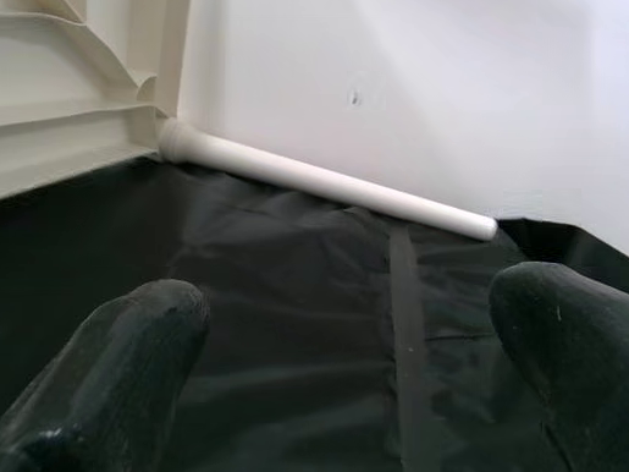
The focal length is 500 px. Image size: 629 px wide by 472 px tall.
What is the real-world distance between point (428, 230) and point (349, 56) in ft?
0.695

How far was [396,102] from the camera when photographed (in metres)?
0.555

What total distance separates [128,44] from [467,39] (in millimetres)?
342

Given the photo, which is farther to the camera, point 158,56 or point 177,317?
point 158,56

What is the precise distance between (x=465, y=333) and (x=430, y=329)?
24 millimetres

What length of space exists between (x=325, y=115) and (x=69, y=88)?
283 mm

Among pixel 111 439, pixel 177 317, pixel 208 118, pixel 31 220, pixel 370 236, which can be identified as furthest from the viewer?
pixel 208 118

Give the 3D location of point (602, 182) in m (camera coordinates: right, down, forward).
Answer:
(0.317, -0.058, 0.546)

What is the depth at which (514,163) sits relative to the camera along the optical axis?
1.822ft

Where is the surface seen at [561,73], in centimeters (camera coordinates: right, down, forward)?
(26.1, -17.1, 52.5)

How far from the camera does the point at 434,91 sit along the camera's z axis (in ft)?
1.795

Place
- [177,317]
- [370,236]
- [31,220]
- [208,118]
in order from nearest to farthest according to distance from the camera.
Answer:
[177,317], [31,220], [370,236], [208,118]

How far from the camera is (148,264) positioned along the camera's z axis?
302 mm

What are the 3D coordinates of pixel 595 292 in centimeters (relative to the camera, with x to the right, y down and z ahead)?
(4.4, 0.9, 7.7)

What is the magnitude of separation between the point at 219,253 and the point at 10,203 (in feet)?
0.507

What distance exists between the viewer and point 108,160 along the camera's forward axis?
0.439 m

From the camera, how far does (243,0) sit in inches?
21.17

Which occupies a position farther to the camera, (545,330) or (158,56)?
(158,56)

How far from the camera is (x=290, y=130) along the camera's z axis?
0.576 meters

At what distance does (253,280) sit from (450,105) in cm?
34.7

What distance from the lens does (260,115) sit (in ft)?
1.888

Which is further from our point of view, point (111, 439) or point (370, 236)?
point (370, 236)

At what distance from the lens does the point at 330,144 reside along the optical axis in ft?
1.891
